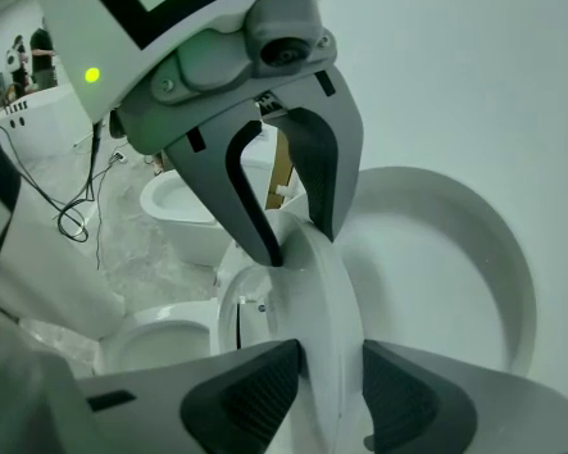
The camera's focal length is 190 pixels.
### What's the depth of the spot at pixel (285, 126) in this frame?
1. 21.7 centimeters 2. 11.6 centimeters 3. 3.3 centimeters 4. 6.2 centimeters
2

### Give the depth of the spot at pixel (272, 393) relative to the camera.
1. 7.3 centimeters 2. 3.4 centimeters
1

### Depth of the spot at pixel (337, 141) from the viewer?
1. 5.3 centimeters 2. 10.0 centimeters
2

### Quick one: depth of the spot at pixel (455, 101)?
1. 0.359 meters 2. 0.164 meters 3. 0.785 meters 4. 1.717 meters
2

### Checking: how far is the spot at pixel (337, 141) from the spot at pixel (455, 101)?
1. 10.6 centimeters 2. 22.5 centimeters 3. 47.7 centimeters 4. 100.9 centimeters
2

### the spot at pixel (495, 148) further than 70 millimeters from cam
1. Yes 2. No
1

